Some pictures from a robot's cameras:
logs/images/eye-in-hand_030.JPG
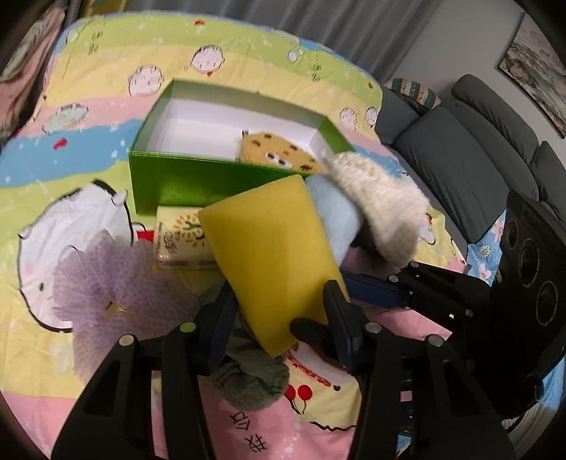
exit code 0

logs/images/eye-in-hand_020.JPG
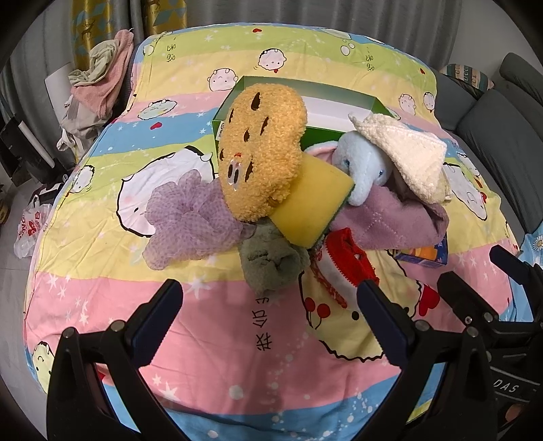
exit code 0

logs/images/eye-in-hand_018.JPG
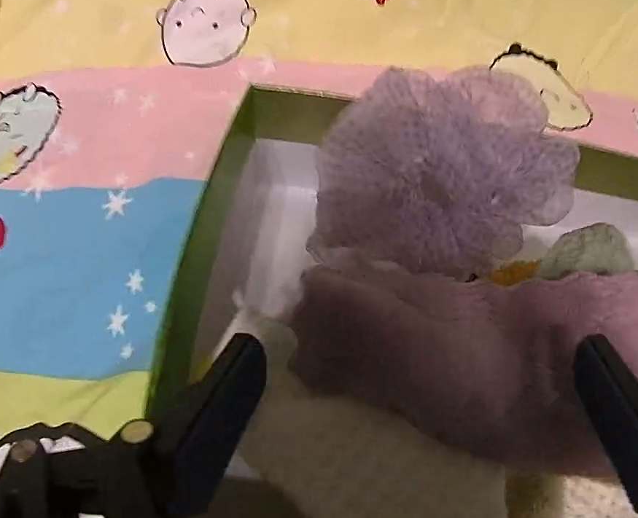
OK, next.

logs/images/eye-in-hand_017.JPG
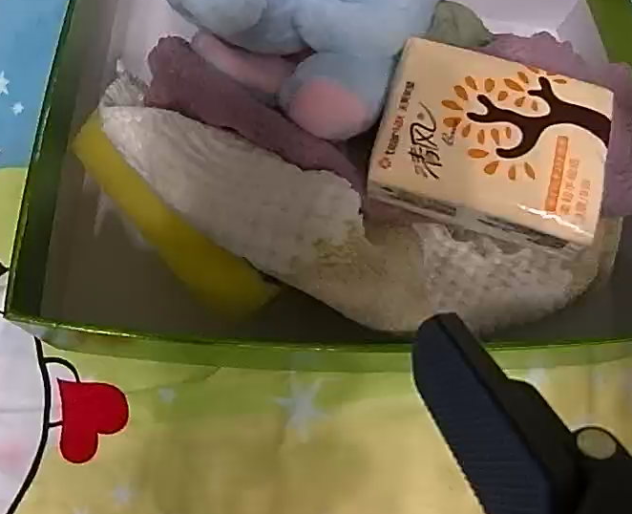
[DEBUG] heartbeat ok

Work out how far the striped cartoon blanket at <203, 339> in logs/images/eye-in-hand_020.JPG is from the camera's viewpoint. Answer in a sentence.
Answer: Its depth is about 14.9cm.
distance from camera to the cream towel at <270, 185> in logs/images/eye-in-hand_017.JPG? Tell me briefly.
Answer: Around 16.4cm.
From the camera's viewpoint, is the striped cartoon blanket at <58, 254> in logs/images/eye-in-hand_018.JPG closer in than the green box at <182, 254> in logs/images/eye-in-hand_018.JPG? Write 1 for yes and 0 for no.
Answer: 0
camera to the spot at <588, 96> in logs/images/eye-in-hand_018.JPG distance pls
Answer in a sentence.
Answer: That's 32.7cm.
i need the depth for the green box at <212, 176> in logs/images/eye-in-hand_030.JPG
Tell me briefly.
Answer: Estimated at 16.2cm.
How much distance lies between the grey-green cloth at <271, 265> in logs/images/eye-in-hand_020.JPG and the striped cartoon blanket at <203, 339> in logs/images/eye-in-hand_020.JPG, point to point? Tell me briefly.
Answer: Somewhere around 8.8cm.
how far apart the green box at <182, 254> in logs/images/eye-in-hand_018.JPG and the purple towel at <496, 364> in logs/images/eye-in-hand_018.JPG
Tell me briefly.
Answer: Roughly 10.4cm in a straight line.
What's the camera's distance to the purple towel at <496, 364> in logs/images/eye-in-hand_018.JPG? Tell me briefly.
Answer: 10.9cm, roughly.
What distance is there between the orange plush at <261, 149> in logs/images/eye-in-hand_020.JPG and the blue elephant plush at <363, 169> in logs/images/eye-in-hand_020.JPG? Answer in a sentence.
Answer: I'd say 9.5cm.
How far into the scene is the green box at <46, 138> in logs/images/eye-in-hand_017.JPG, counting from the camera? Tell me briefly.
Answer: 17.5cm, roughly.
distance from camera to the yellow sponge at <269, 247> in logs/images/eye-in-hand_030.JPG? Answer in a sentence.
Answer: I'd say 10.9cm.
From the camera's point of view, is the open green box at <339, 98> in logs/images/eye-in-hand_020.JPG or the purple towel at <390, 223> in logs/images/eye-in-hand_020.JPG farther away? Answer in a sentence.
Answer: The open green box, it's more distant.
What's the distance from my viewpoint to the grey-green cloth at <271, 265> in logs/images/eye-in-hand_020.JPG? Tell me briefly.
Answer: 16.2cm from the camera.
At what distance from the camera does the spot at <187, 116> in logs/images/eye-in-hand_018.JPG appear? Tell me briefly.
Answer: 28.5cm from the camera.
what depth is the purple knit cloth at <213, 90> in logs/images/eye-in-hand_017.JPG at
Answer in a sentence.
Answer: Its depth is about 17.8cm.
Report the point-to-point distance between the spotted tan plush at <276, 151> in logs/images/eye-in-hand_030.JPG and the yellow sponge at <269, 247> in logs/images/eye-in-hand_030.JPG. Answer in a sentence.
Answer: It comes to 20.2cm.
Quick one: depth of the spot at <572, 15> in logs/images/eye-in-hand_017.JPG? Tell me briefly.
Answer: Maybe 30.5cm.
